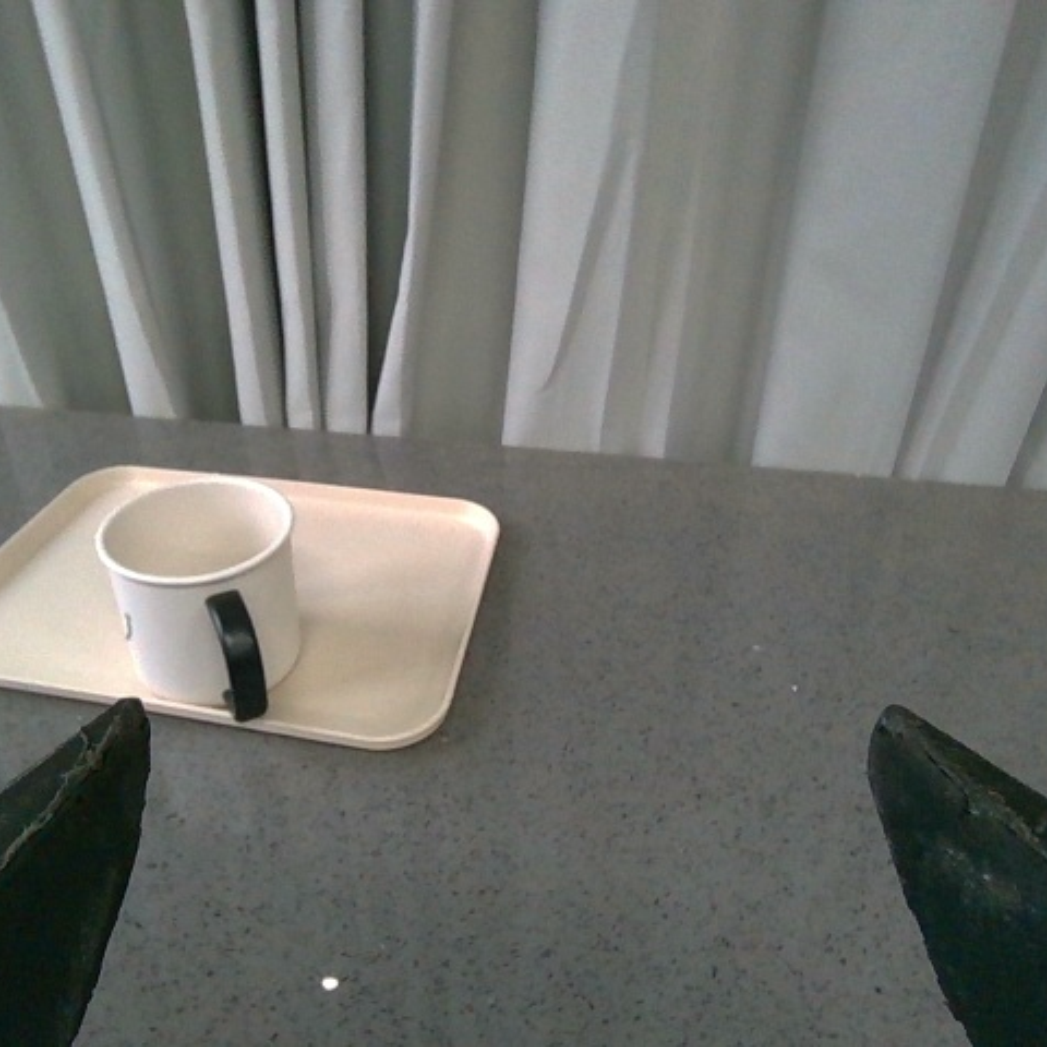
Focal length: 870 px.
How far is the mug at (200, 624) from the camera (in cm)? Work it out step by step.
Real size: about 11.9 cm
Endpoints: (192, 482), (205, 704)
Size in pixels = sqrt((205 - 192)^2 + (704 - 482)^2) = 222 px
Depth = focal length * real size / size in pixels = 870 * 11.9 / 222 = 46.6 cm
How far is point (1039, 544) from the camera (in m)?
0.560
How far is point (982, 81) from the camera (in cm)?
46.7
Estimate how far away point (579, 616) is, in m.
0.499
